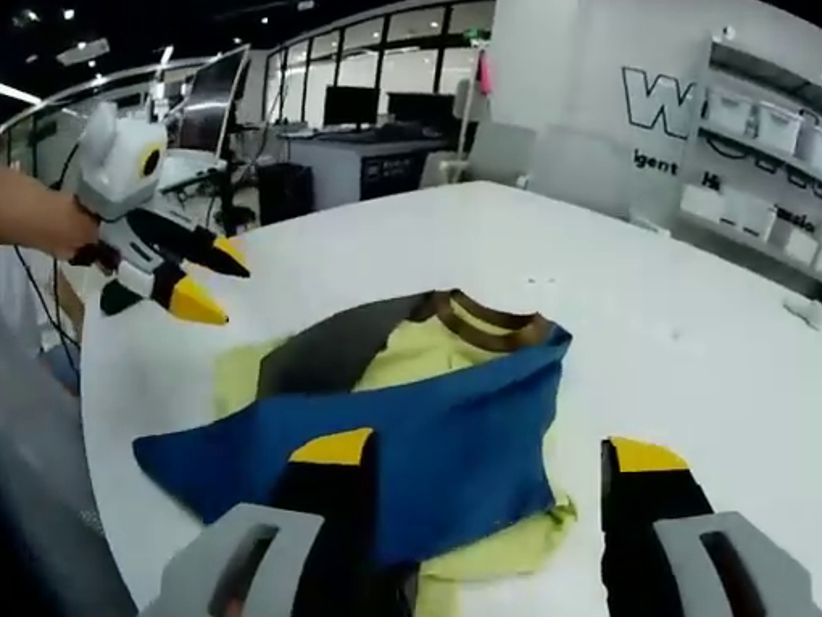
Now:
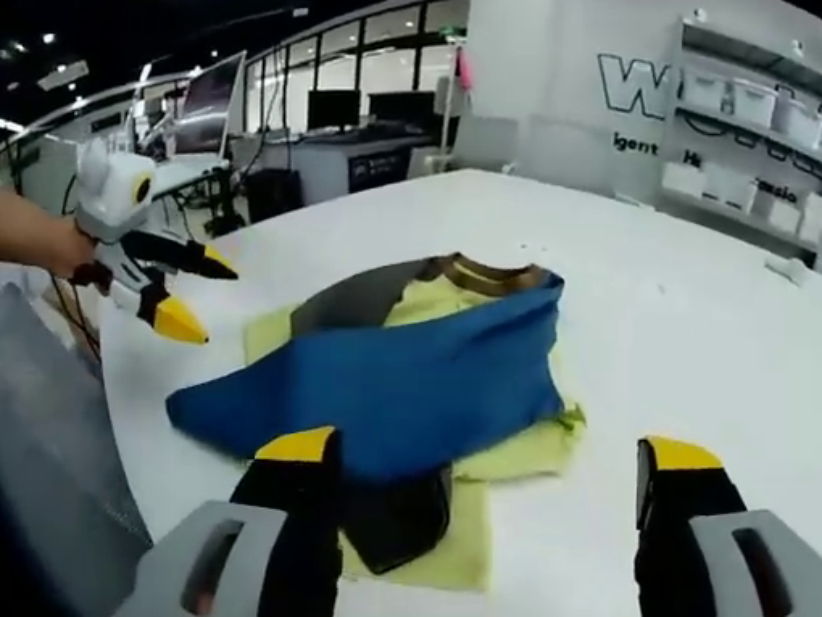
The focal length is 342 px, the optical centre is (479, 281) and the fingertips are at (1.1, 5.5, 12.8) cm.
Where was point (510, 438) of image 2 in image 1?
[489, 537]
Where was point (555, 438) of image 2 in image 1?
[539, 537]
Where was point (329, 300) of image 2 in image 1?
[308, 344]
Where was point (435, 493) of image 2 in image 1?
[400, 595]
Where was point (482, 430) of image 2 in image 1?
[461, 523]
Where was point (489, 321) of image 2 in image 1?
[483, 385]
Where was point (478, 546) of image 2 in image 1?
out of view
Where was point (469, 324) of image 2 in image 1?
[461, 388]
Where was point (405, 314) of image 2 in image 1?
[387, 365]
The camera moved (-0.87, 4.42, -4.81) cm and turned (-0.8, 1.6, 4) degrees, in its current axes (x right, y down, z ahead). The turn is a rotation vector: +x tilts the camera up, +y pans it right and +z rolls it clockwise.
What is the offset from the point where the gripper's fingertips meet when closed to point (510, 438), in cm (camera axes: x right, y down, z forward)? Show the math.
In image 1: (489, 537)
Lens distortion: too large to triangulate
Estimated depth ≈ 21.7 cm
Right of the camera ≈ 2.1 cm
Down from the camera ≈ 10.8 cm
From the fingertips = (right, down, depth) - fingertips = (2.1, 10.8, 21.7) - (1.1, 5.5, 12.8) = (1.0, 5.3, 8.9) cm
Between the fingers? no
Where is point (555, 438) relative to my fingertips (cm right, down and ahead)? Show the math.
In image 1: (539, 537)
Lens distortion: too large to triangulate
Estimated depth ≈ 21.8 cm
Right of the camera ≈ 5.3 cm
Down from the camera ≈ 11.1 cm
From the fingertips = (right, down, depth) - fingertips = (5.3, 11.1, 21.8) - (1.1, 5.5, 12.8) = (4.2, 5.6, 9.0) cm
Between the fingers? no
